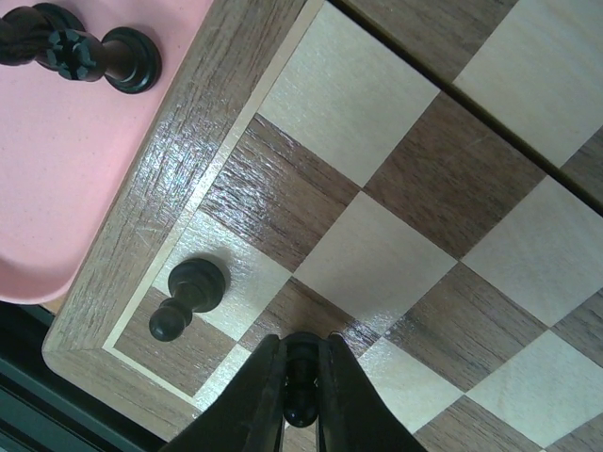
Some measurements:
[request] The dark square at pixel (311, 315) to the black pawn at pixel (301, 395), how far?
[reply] 24 mm.
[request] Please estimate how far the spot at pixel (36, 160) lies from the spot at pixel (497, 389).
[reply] 162 mm.
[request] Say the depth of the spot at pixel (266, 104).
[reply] 85 mm.
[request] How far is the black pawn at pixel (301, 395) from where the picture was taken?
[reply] 84 mm.
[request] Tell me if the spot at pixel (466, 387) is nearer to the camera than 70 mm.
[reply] No.
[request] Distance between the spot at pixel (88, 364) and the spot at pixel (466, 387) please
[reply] 121 mm.
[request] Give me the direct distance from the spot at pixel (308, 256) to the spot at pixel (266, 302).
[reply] 19 mm.
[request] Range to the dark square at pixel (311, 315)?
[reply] 104 mm.
